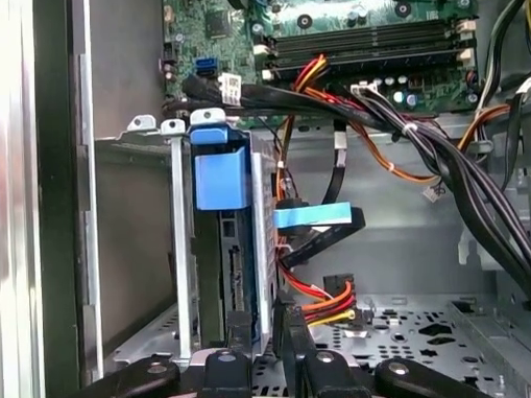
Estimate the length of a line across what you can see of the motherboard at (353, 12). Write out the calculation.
Physical size ≈ 24.7 cm
Edge pixels: (164, 12), (477, 12)
Size in the image = 477 - 164 = 313 px
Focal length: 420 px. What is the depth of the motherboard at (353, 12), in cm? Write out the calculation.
Depth = focal length * physical size / size in the image = 420 * 24.7 / 313 = 33.1 cm
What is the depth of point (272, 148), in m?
0.278
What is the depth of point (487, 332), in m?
0.263
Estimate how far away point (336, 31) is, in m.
0.319
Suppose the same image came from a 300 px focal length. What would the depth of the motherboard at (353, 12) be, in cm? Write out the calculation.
Depth = focal length * physical size / size in the image = 300 * 24.7 / 313 = 23.7 cm
